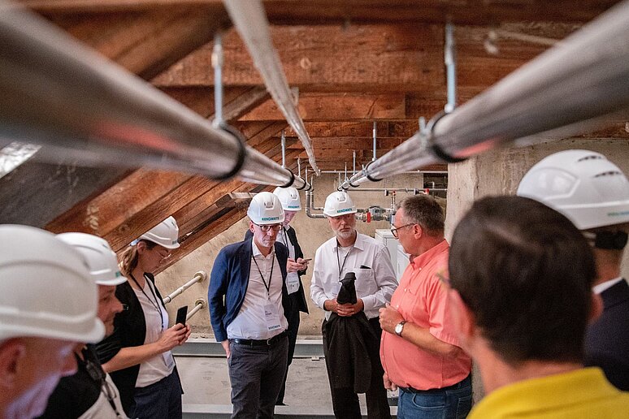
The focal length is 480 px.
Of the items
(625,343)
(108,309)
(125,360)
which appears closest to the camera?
(625,343)

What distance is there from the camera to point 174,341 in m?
2.09

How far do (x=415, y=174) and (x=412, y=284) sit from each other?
4.66 m

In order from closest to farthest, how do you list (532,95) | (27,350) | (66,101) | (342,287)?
(66,101)
(532,95)
(27,350)
(342,287)

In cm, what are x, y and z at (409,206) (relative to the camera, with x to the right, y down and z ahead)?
(46, -1, 232)

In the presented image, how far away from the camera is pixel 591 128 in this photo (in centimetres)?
237

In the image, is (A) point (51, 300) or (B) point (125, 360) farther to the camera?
(B) point (125, 360)

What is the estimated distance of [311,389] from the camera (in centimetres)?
493

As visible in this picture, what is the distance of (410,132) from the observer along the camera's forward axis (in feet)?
10.2

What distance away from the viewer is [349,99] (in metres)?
2.26

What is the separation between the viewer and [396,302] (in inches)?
93.4

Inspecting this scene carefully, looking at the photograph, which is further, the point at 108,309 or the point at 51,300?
the point at 108,309

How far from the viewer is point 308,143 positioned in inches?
82.0

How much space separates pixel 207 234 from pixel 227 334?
209 cm

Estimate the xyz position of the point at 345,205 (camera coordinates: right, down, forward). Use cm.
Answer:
(23, -3, 354)

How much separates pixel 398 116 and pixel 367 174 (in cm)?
32

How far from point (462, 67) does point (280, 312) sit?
205 cm

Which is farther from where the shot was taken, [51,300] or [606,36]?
[51,300]

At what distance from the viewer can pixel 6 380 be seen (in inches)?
35.0

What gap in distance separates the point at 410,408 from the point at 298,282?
204cm

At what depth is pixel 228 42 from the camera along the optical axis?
146 centimetres

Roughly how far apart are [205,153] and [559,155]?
1069mm

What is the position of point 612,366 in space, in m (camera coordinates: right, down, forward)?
(0.70, 0.37, 1.14)
